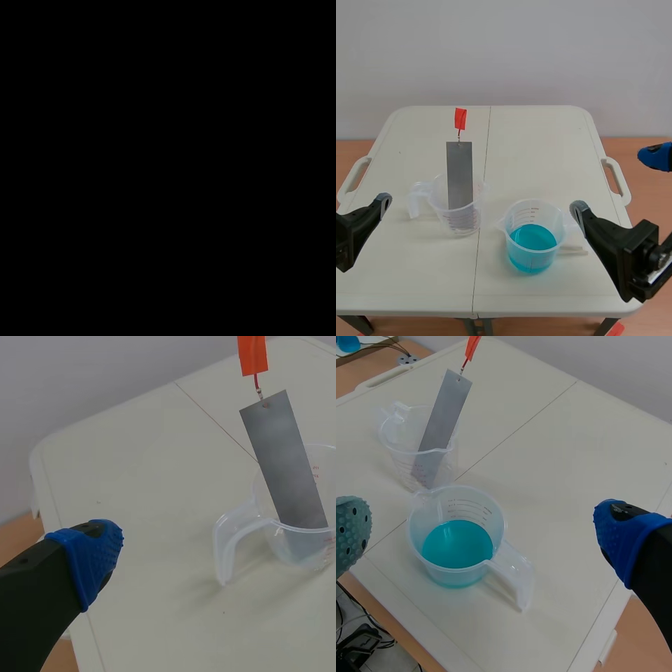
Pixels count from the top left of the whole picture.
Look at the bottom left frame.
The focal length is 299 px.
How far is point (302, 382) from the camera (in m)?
0.469
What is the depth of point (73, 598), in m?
0.089
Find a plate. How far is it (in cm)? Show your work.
Location: (284, 476)
Edge pixels: (262, 473), (307, 457)
Size in the image = √((307 - 262)² + (473 - 457)²) = 48 px
True size ≈ 4.3 cm
Depth = focal length · true size / size in the image = 299 · 4.3 / 48 = 26.8 cm
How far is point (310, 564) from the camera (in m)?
0.281
